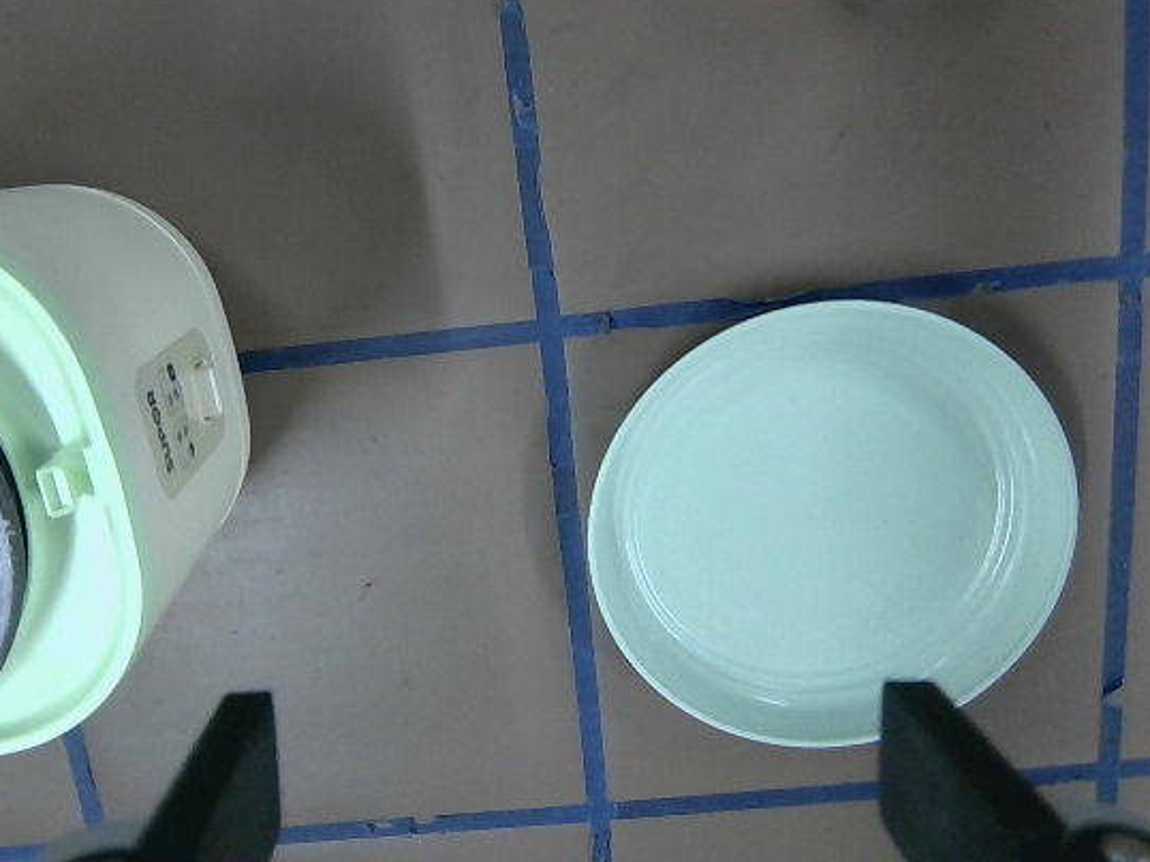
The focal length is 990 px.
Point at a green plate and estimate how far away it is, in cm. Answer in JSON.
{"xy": [832, 514], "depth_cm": 42.5}
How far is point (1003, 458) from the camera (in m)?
0.41
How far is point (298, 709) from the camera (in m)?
0.47
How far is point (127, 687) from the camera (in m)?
0.47
